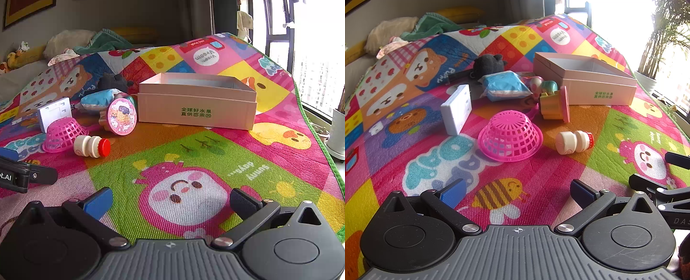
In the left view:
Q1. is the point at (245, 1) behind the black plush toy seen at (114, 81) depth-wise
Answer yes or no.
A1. yes

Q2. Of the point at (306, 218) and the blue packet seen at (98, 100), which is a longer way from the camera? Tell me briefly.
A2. It would be the blue packet seen at (98, 100).

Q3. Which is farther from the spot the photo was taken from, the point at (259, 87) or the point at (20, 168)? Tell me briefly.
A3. I'd go with the point at (259, 87).

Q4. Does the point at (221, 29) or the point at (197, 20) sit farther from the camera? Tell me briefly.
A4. That's the point at (221, 29).

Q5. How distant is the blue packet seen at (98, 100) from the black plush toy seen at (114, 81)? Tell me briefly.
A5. They're about 12.5cm apart.

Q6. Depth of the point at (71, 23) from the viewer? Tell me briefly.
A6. Looks like 102.7cm.

